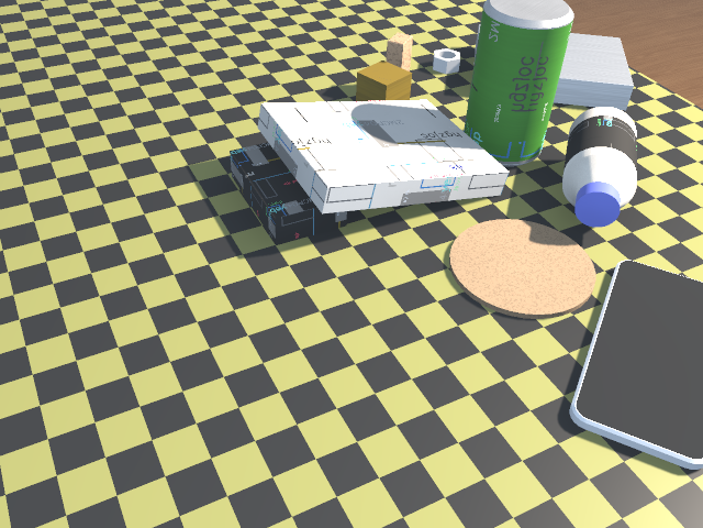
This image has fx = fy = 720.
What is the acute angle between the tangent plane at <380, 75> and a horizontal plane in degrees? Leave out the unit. 1
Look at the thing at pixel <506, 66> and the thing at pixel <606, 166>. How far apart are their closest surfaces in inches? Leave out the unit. 0.7
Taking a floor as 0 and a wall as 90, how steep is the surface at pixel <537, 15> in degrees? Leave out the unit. 1
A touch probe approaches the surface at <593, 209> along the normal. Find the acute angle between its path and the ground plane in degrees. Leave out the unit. 0
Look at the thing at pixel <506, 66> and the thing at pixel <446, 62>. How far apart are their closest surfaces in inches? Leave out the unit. 4.1
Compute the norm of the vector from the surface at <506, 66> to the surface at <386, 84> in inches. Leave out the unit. 4.7
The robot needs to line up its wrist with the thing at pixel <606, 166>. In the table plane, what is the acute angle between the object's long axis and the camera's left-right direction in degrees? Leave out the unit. 73
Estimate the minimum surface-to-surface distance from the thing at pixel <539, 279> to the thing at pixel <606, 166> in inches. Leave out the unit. 0.5
